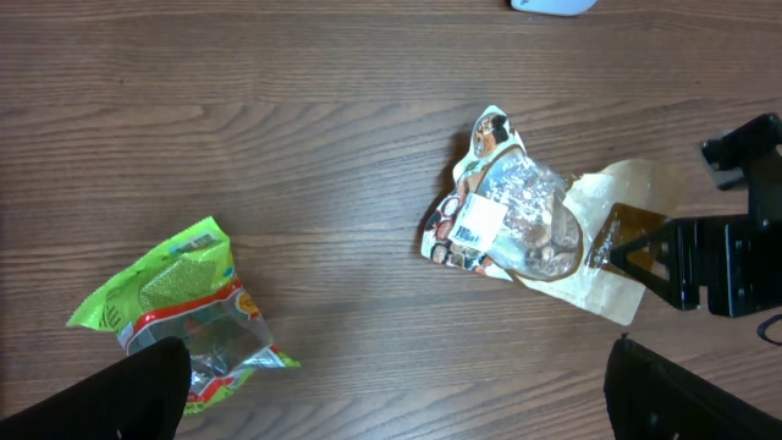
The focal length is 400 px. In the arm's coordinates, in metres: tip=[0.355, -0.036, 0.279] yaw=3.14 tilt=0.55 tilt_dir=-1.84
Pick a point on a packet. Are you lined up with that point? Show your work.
Packet: pixel (515, 226)
Spot straight below the gripper: (344, 276)
Error right in the picture ≈ 0.154 m
Error up in the picture ≈ 0.048 m
Picture right, in the arm's axes = (cos(yaw), sin(yaw)) = (cos(3.14), sin(3.14)) = (-1.000, 0.002)
Picture up, in the arm's axes = (-sin(yaw), cos(yaw)) = (-0.002, -1.000)
Move = error right · picture right + error up · picture up = 0.154 · (-1.000, 0.002) + 0.048 · (-0.002, -1.000) = (-0.154, -0.048) m
Goal = tip + move = (0.355, -0.036) + (-0.154, -0.048) = (0.201, -0.084) m
Distance to move = √((-0.154)² + (-0.048)²) = 0.161 m
Lined up (within 0.02 m)? 0.161 ≥ 0.02, so no
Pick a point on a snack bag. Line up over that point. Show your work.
Snack bag: pixel (177, 297)
Spot straight below the gripper: (344, 276)
Error right in the picture ≈ -0.131 m
Error up in the picture ≈ -0.012 m
Picture right, in the arm's axes = (cos(yaw), sin(yaw)) = (cos(3.14), sin(3.14)) = (-1.000, 0.002)
Picture up, in the arm's axes = (-sin(yaw), cos(yaw)) = (-0.002, -1.000)
Move = error right · picture right + error up · picture up = -0.131 · (-1.000, 0.002) + (-0.012) · (-0.002, -1.000) = (0.131, 0.012) m
Goal = tip + move = (0.355, -0.036) + (0.131, 0.012) = (0.486, -0.024) m
Distance to move = √(0.131² + 0.012²) = 0.132 m
Lined up already (within 0.02 m)? 0.132 ≥ 0.02, so no
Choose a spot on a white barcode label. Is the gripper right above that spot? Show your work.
White barcode label: pixel (482, 214)
Spot straight below the gripper: (344, 276)
Error right in the picture ≈ 0.123 m
Error up in the picture ≈ 0.059 m
Picture right, in the arm's axes = (cos(yaw), sin(yaw)) = (cos(3.14), sin(3.14)) = (-1.000, 0.002)
Picture up, in the arm's axes = (-sin(yaw), cos(yaw)) = (-0.002, -1.000)
Move = error right · picture right + error up · picture up = 0.123 · (-1.000, 0.002) + 0.059 · (-0.002, -1.000) = (-0.123, -0.059) m
Goal = tip + move = (0.355, -0.036) + (-0.123, -0.059) = (0.232, -0.095) m
Distance to move = √((-0.123)² + (-0.059)²) = 0.136 m
Lined up (within 0.02 m)? 0.136 ≥ 0.02, so no
